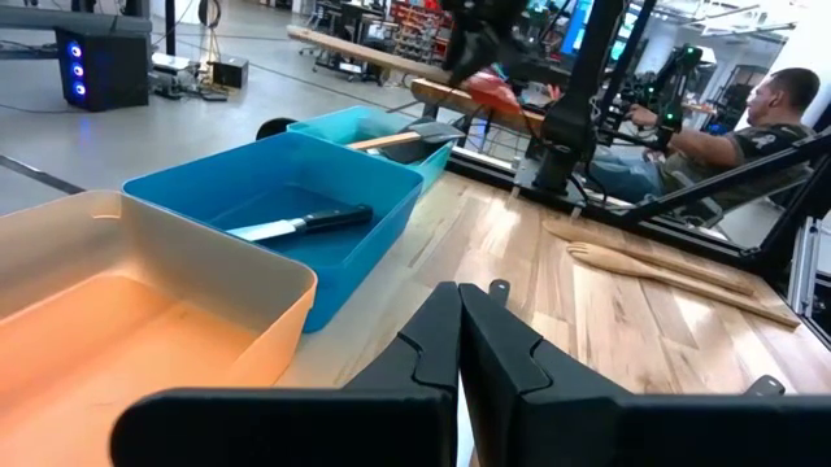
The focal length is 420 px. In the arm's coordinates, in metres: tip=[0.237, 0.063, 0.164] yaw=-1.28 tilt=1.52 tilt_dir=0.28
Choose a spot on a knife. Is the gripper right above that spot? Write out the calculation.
Knife: pixel (318, 221)
Going straight down, the gripper lands: below the picture
Offset right in the picture ≈ -0.093 m
Offset up in the picture ≈ 0.334 m
Picture right, in the arm's axes = (cos(yaw), sin(yaw)) = (cos(-1.28), sin(-1.28)) = (0.287, -0.958)
Picture up, in the arm's axes = (-sin(yaw), cos(yaw)) = (0.958, 0.287)
Move = offset right × picture right + offset up × picture up = -0.093 × (0.287, -0.958) + 0.334 × (0.958, 0.287) = (0.293, 0.185) m
Target = tip + move = (0.237, 0.063) + (0.293, 0.185) = (0.530, 0.248) m
Length of the move = √(0.293² + 0.185²) = 0.347 m
Lined up (within 0.02 m)? 0.347 ≥ 0.02, so no
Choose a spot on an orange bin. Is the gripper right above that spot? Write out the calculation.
Orange bin: pixel (151, 305)
Going straight down, the gripper lands: below the picture
Offset right in the picture ≈ -0.177 m
Offset up in the picture ≈ 0.170 m
Picture right, in the arm's axes = (cos(yaw), sin(yaw)) = (cos(-1.28), sin(-1.28)) = (0.287, -0.958)
Picture up, in the arm's axes = (-sin(yaw), cos(yaw)) = (0.958, 0.287)
Move = offset right × picture right + offset up × picture up = -0.177 × (0.287, -0.958) + 0.170 × (0.958, 0.287) = (0.112, 0.218) m
Target = tip + move = (0.237, 0.063) + (0.112, 0.218) = (0.349, 0.281) m
Length of the move = √(0.112² + 0.218²) = 0.245 m
Lined up (within 0.02 m)? 0.245 ≥ 0.02, so no
